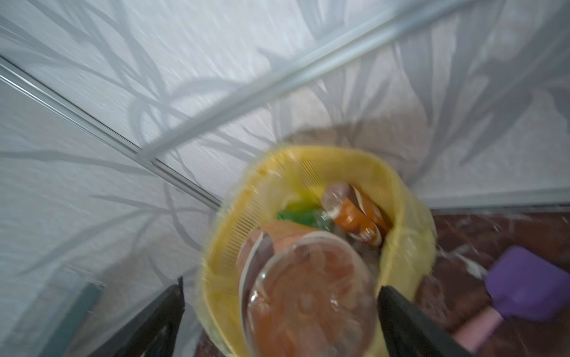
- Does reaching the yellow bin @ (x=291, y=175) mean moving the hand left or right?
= right
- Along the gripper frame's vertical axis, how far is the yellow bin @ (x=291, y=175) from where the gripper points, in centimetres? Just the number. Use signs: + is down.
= 6.7
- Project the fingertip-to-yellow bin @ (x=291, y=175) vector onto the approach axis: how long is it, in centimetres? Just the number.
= 26.4
